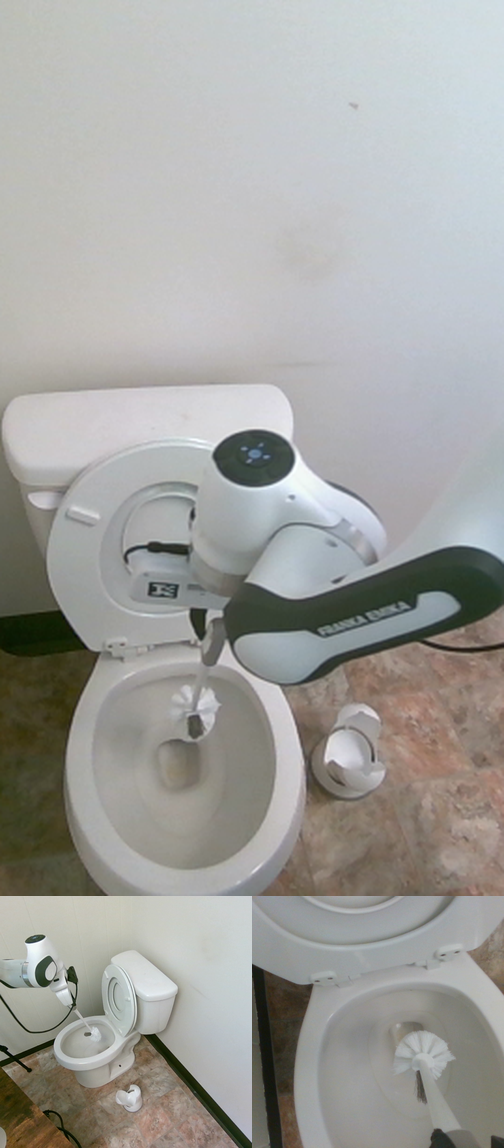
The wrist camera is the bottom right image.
[request] Between point [405, 918] and point [277, 1120], what's closest to the camera? Reply in plain English.
[reply] Point [405, 918], by the look of it.
[request] Is point [443, 994] less than 72 centimetres from the camera? True or false?
[reply] true
[request] What depth would a depth sensor at the camera report for point [274, 946]? Reply in plain English.
[reply] Depth: 38.7 centimetres.
